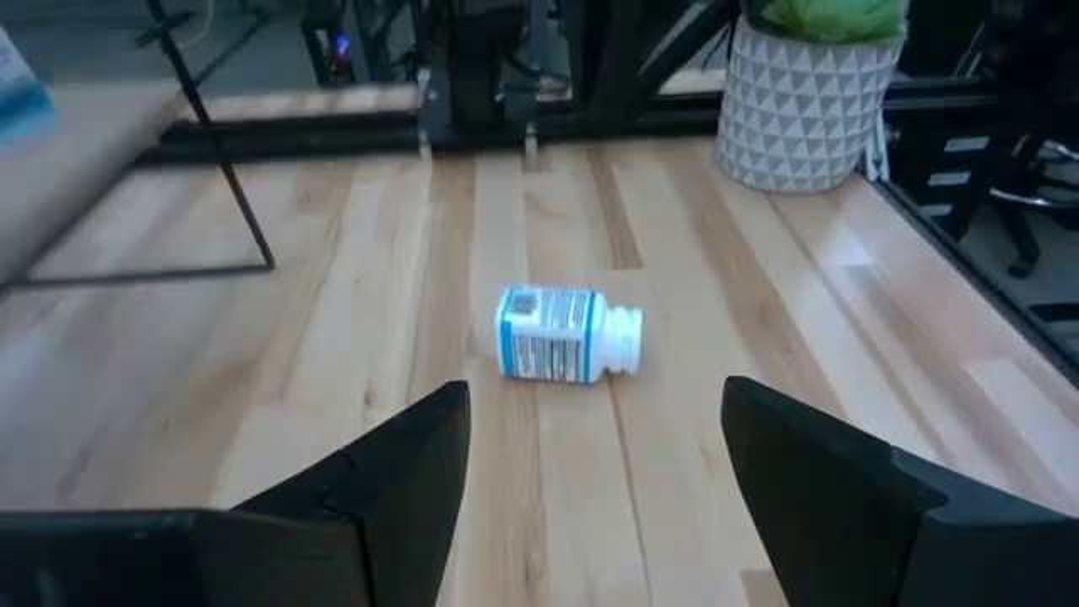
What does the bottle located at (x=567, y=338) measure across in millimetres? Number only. 53
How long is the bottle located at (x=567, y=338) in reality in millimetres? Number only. 83
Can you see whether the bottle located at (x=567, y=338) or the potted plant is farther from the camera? potted plant
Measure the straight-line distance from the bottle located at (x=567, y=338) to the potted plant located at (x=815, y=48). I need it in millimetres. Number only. 301
